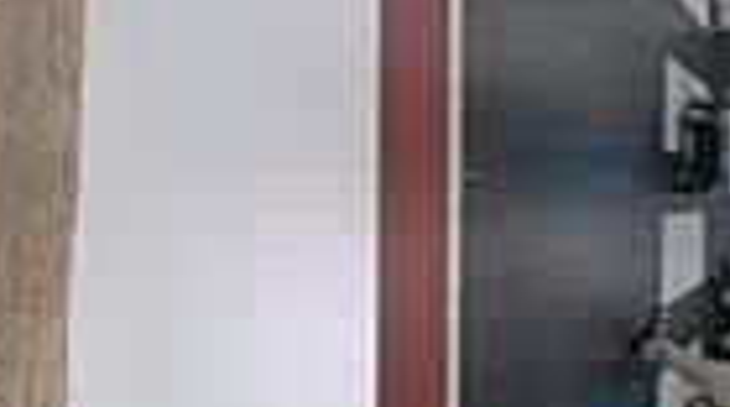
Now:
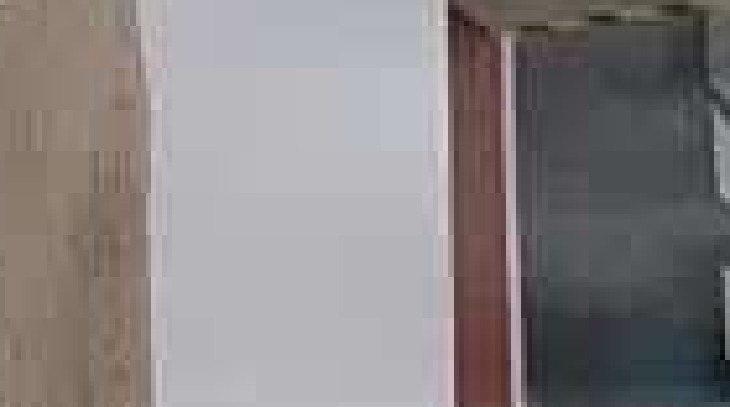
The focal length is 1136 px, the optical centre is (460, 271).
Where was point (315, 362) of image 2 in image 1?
[243, 3]
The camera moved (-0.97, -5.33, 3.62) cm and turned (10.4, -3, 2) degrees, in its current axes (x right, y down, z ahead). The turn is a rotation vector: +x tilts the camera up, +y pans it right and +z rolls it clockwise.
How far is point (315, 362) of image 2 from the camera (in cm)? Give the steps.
In image 1: (243, 3)
Lens distortion: small
Corrected for the turn = (243, 3) rotated by (-10.4, 3, -2) degrees = (303, 222)
Parallax in y = 222 - 362 = -140 px
Pixels from centre = 222 - 271 = -49 px
Depth = (focal length * move down - pixels from centre * move ahead) / parallax = (1136 * (-5.33) - (-49) * 3.62) / (-140) = (-6054.88 - (-177.38)) / (-140) = -5877.5 / (-140) = 42.0 cm
